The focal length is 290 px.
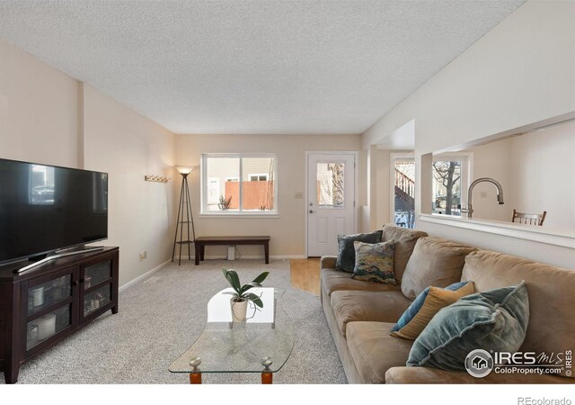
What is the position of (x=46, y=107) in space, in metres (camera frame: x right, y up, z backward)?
(-2.25, 0.88, -2.73)

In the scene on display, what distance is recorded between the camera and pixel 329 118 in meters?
4.49

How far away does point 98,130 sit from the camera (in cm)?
338

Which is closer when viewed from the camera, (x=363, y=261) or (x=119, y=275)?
(x=363, y=261)

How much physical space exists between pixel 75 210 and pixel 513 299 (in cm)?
325

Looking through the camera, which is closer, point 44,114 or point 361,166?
point 44,114

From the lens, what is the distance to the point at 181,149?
18.6ft

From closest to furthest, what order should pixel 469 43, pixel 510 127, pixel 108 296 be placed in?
pixel 510 127
pixel 469 43
pixel 108 296

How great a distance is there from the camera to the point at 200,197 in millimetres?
5648

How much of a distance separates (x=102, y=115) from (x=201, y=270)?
2.63 m

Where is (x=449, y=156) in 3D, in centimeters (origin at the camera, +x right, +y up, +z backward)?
(303, 87, -548)

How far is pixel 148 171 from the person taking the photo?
455cm

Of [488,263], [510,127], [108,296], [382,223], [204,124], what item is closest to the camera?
[488,263]

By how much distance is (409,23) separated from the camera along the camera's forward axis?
6.77 ft

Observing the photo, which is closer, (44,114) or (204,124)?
(44,114)

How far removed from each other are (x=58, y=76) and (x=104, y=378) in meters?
2.76

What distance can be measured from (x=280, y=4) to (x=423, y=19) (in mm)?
988

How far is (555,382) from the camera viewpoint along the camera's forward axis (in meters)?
1.16

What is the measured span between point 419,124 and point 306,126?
83.1 inches

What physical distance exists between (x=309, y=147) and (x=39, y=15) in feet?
13.8

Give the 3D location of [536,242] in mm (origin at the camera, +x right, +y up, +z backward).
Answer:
(1483, -238, -1745)

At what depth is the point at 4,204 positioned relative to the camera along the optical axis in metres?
2.01

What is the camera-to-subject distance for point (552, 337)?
1.21 metres
